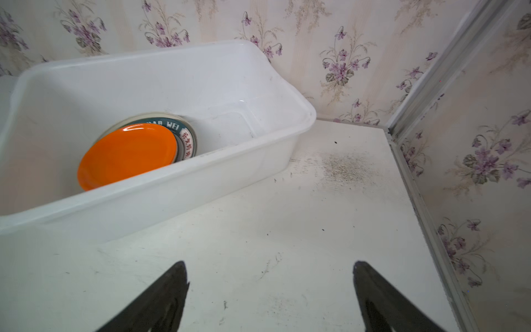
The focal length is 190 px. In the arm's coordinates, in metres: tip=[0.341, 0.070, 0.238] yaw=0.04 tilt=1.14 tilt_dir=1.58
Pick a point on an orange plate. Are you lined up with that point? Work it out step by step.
Orange plate: pixel (126, 155)
Where the gripper would land if lowered straight down: (256, 304)
Gap right in the picture ≈ -0.244 m
Gap up in the picture ≈ 0.205 m
Picture right, in the arm's axes = (cos(yaw), sin(yaw)) = (cos(0.04), sin(0.04)) = (0.999, 0.040)
Picture up, in the arm's axes = (-sin(yaw), cos(yaw)) = (-0.040, 0.999)
Move = gap right × picture right + gap up × picture up = -0.244 × (0.999, 0.040) + 0.205 × (-0.040, 0.999) = (-0.252, 0.195) m
Goal = tip + move = (0.341, 0.070) + (-0.252, 0.195) = (0.089, 0.265) m
Distance to move = √((-0.252)² + 0.195²) = 0.319 m
Lined up (within 0.02 m)? 0.319 ≥ 0.02, so no
